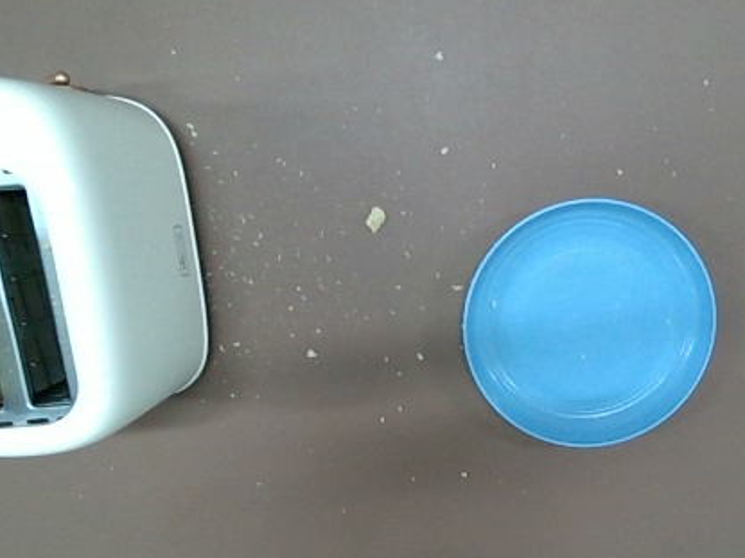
Query: Quick one: the blue plate located at column 591, row 307 wider than 10 cm?
Result: Yep.
Query: When the blue plate located at column 591, row 307 is moved to the white toaster, is the motion up or down in the image?
Result: Up.
Query: The blue plate located at column 591, row 307: which way does the white toaster have to move to get there, right or left?
Result: Right.
